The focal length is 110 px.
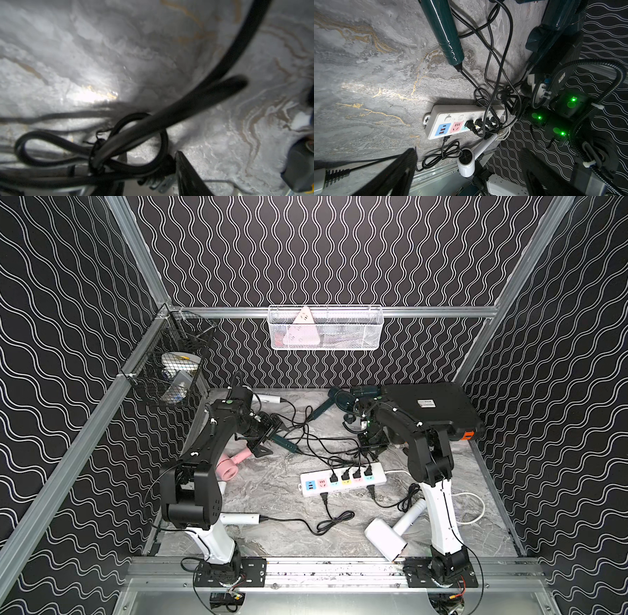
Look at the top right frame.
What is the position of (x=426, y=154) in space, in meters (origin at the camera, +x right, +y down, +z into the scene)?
(-0.127, 0.178, 0.337)

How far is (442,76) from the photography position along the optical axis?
0.224 metres

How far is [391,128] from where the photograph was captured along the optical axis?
0.217 meters

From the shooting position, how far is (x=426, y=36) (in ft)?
0.561

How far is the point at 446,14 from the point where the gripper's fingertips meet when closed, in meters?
0.149

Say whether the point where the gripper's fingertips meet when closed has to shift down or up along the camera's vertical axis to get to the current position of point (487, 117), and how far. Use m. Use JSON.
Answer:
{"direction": "down", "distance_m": 0.026}

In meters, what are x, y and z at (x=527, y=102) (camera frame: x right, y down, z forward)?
(0.186, 0.030, 0.348)

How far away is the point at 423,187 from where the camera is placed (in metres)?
0.442

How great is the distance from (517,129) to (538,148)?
0.154 m

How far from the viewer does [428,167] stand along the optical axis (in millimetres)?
325

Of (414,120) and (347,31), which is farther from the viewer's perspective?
(414,120)

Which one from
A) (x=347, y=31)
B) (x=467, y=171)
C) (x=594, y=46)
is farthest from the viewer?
(x=594, y=46)

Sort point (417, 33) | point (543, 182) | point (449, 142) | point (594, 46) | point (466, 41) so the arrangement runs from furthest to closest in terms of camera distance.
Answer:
1. point (594, 46)
2. point (449, 142)
3. point (466, 41)
4. point (417, 33)
5. point (543, 182)

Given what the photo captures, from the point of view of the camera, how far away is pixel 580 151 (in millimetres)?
260

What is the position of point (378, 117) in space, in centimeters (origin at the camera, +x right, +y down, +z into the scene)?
(-15.8, 4.0, 19.1)

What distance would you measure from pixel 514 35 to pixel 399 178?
0.332m

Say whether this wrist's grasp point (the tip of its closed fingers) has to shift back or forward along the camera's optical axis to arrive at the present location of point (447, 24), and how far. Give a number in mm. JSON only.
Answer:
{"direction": "forward", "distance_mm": 47}

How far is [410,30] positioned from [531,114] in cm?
37.2

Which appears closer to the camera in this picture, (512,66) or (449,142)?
(512,66)

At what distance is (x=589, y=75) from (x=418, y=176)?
0.967m

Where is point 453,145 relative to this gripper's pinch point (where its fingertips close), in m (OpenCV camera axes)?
(-0.053, 0.127, 0.300)

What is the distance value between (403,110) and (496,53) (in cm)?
24.4

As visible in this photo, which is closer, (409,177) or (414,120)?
(409,177)

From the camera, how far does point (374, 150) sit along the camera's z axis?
0.222m

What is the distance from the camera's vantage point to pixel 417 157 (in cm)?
9.8

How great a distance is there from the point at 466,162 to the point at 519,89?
36.6 cm

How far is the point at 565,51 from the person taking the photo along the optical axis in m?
0.394
